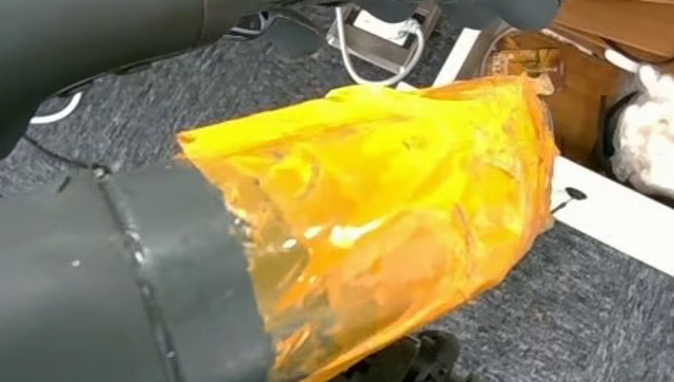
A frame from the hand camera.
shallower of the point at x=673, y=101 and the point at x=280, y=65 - the point at x=673, y=101
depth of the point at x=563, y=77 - 696 mm
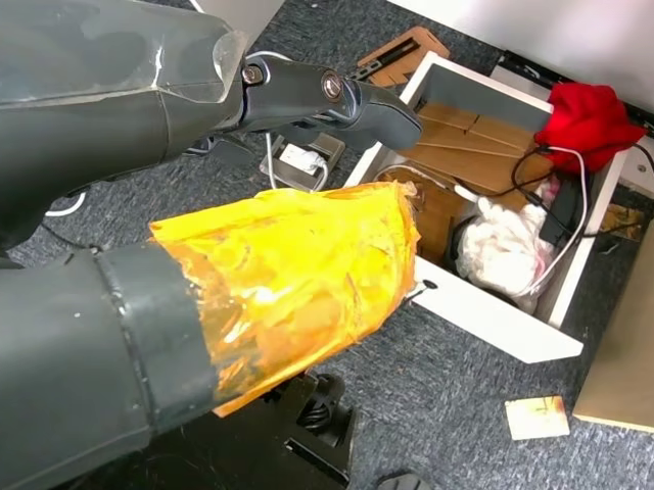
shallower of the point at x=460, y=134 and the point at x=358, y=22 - the point at x=460, y=134
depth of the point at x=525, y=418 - 662 mm
